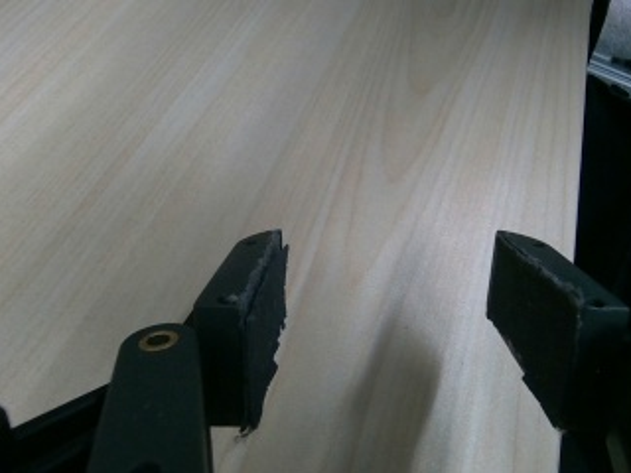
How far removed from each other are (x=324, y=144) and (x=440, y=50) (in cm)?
7.4

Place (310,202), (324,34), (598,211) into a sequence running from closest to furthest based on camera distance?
(310,202) < (324,34) < (598,211)

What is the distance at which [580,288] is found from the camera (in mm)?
68

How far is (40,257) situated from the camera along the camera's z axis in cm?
12.5

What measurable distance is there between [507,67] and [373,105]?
68 millimetres

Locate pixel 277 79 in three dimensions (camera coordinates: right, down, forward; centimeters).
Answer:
(-1.4, -5.8, 16.1)

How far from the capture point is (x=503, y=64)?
17.8 centimetres

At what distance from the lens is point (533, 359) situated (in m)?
0.077

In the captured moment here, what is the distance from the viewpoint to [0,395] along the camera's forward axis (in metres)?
0.109

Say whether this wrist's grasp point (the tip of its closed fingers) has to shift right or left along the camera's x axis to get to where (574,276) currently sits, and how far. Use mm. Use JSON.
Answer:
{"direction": "right", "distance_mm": 26}

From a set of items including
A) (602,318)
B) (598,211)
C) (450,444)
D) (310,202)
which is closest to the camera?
(602,318)

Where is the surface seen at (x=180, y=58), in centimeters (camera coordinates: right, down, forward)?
(-4.9, -6.5, 16.0)

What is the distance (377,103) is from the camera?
161 millimetres

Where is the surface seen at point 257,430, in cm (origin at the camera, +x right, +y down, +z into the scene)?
(-1.5, 5.0, 11.1)

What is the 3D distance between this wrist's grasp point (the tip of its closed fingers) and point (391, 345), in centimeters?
2.7

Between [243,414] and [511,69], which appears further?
[511,69]

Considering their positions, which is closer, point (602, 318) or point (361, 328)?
point (602, 318)

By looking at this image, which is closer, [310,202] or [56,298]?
[56,298]

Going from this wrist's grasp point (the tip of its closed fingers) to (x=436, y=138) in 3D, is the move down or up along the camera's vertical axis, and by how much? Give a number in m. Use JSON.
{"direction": "up", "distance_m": 0.044}

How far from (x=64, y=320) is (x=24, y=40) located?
0.104 meters

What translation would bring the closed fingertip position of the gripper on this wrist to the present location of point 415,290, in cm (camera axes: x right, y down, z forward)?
(1.2, 0.9, 1.8)

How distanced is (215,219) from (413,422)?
0.082m

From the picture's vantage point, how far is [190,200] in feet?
0.447

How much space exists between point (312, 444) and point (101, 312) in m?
0.066

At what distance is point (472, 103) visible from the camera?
16.7 cm

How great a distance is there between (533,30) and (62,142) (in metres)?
0.199

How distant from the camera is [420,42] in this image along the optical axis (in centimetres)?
17.8
